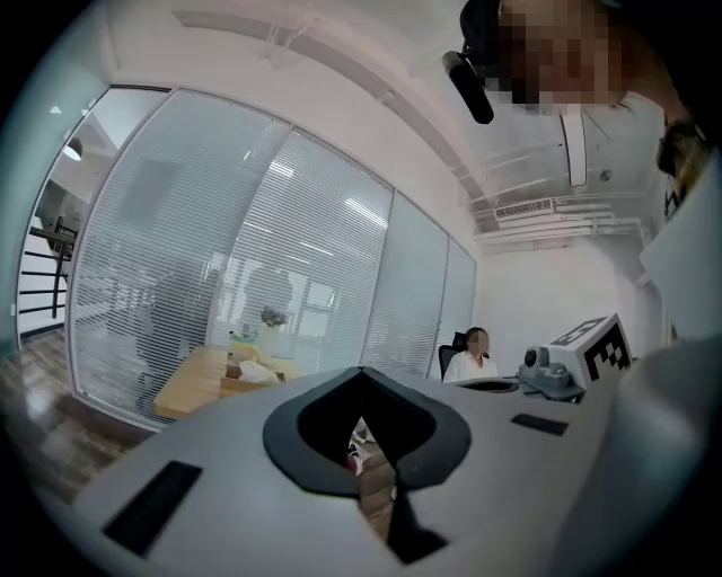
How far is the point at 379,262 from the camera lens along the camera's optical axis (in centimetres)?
138.3

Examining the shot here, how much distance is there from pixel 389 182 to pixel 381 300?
109.9cm

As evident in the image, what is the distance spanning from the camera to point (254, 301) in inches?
35.17

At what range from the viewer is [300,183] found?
1040 millimetres

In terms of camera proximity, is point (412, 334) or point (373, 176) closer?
point (373, 176)

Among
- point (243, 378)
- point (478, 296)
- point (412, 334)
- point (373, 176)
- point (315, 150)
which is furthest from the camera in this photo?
point (478, 296)

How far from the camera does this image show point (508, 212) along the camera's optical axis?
196.3 cm

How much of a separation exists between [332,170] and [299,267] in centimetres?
80.9

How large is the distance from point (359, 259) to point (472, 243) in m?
2.146

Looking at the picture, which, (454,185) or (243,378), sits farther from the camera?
(454,185)

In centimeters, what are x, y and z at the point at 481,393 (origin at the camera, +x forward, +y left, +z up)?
(6.0, -5.4, -4.9)

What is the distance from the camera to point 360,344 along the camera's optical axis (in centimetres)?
127.2

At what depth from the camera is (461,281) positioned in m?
2.159

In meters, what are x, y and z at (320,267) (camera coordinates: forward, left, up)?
(1.118, 0.269, 0.127)

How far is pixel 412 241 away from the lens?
1.594m

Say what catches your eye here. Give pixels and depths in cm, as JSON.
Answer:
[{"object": "holder", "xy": [238, 384], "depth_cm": 44.1}]

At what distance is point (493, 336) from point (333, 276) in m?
2.542

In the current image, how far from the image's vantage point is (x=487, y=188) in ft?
6.683
